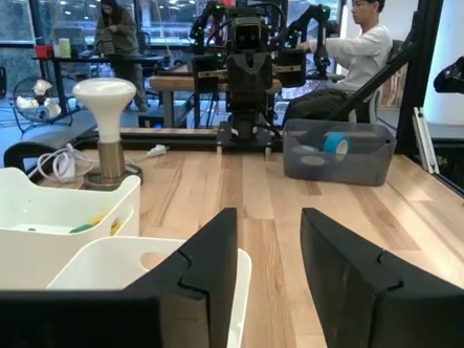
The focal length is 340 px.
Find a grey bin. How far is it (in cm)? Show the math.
Position in the image: (359, 168)
Edge pixels: (283, 149), (392, 156)
Span in the image = √((392 − 283)² + (156 − 149)²) = 109 px
Actual span ≈ 18.5 cm
Depth = focal length × actual span ÷ span in the image = 340 × 18.5 ÷ 109 = 57.7 cm
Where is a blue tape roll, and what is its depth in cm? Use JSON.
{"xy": [336, 145], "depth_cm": 63.6}
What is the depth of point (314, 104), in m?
2.271
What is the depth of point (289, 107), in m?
2.318
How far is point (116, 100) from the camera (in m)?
0.510
